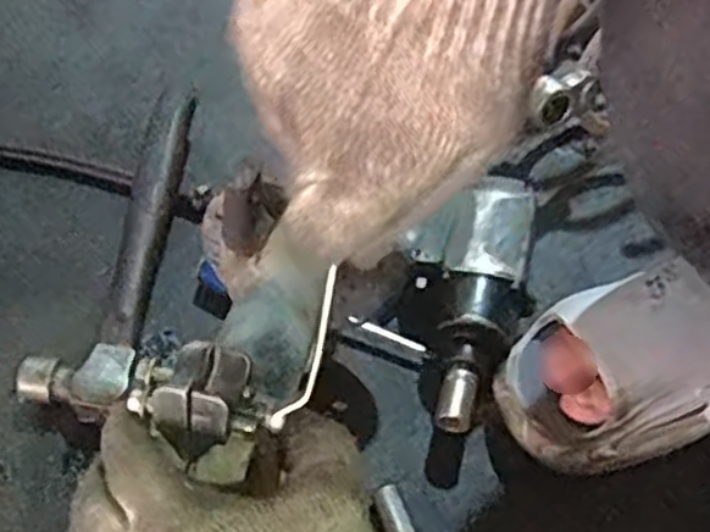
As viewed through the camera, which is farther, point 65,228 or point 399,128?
point 65,228

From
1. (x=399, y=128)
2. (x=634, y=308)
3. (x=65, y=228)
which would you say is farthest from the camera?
(x=65, y=228)

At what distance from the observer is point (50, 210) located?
717 mm

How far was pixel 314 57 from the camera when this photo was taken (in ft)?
0.850

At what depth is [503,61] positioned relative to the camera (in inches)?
10.35

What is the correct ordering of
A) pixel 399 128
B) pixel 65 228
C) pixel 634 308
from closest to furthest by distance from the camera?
pixel 399 128 → pixel 634 308 → pixel 65 228

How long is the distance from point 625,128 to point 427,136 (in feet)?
0.950

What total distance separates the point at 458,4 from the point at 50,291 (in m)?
0.503

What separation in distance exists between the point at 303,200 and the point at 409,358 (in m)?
0.365

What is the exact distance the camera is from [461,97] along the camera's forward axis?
257 mm

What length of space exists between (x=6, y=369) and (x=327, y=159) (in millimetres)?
449

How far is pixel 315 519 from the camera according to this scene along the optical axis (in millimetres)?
298

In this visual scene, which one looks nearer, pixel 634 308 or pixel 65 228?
pixel 634 308

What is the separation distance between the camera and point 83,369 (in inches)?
22.62

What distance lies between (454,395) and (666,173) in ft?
0.630

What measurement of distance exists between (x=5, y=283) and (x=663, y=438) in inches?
20.59

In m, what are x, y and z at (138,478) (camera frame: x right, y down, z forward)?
(-0.087, 0.085, 0.312)

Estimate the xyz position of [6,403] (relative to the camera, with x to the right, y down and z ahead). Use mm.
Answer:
(-262, 102, 581)

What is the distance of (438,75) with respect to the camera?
0.255m

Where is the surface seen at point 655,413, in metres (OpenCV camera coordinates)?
(0.201, 0.102, 0.568)

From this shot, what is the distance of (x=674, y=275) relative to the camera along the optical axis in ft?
1.934

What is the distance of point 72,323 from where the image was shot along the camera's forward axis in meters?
0.645
